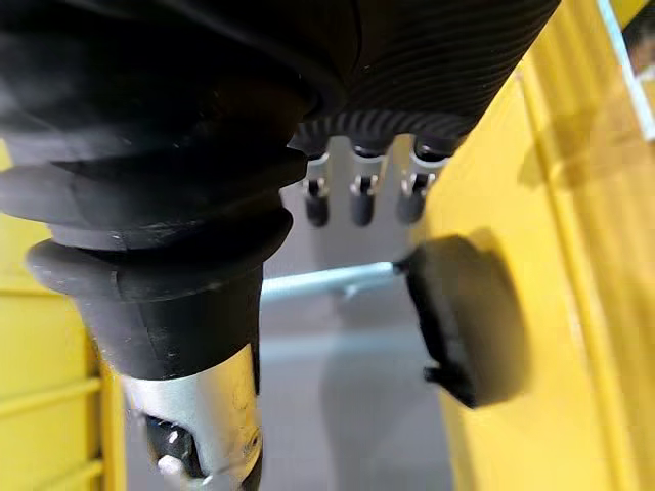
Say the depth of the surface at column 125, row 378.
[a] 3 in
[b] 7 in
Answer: [a] 3 in
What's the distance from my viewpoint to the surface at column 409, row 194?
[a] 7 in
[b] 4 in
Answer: [a] 7 in
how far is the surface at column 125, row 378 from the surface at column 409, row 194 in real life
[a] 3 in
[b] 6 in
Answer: [b] 6 in
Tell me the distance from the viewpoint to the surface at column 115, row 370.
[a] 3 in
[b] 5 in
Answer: [a] 3 in
